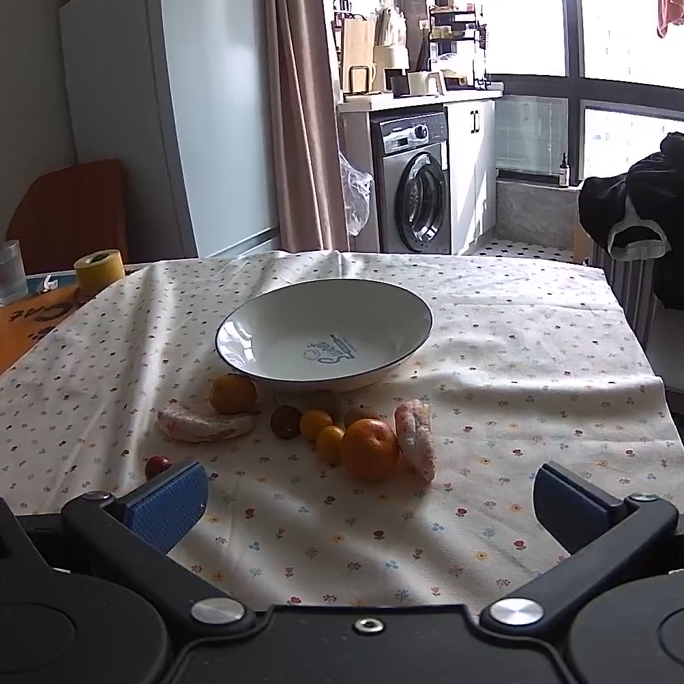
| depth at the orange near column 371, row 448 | 0.332 m |
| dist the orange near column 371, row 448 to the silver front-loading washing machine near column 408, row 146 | 1.828 m |
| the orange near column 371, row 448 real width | 0.041 m |
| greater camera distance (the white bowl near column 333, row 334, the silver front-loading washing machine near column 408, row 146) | The silver front-loading washing machine |
